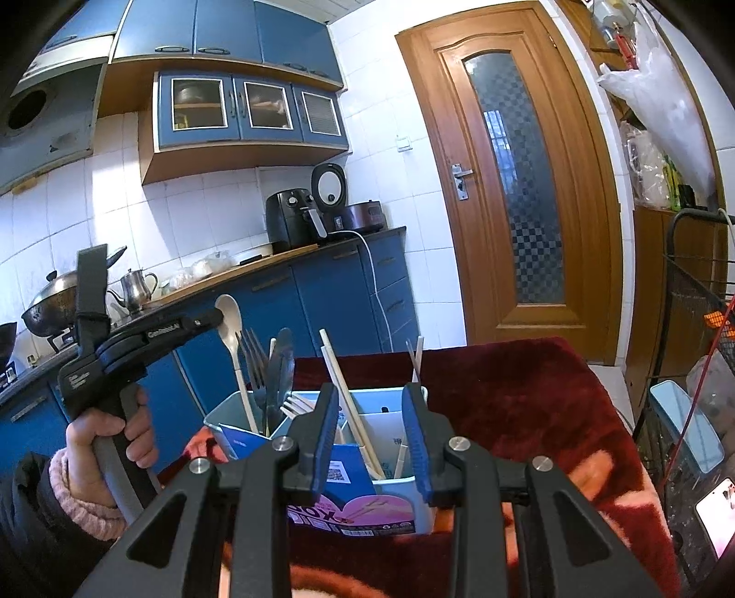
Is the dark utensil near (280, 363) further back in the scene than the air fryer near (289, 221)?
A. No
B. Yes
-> A
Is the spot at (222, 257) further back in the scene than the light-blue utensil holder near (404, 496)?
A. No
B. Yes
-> B
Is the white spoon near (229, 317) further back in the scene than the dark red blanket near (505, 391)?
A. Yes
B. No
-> B
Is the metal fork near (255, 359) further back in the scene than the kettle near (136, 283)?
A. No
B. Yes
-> A
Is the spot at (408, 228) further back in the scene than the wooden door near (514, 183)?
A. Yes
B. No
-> A
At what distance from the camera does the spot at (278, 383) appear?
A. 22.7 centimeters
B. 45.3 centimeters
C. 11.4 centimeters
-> A
